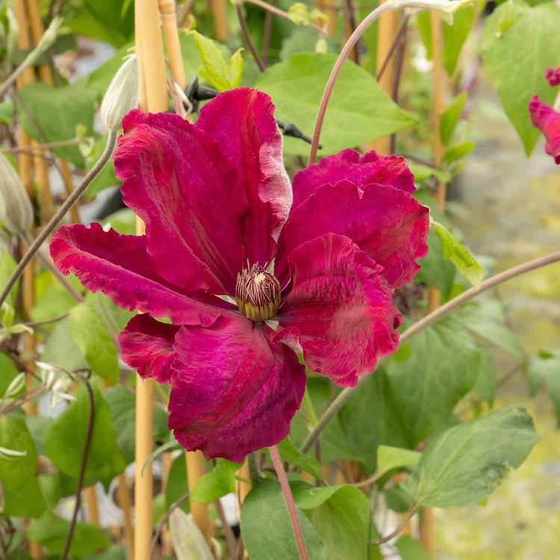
Judging from the image, the magenta petal at <183, 200> is about eighty-one millimetres long.
The green leaf at <343, 108> is approximately fifty-one millimetres in width.
The camera is separated from the green leaf at <343, 108> by five hundred sixty-seven millimetres.
Given the twining stem at <54, 271> and the magenta petal at <183, 200>, the farther one from the lens is the twining stem.
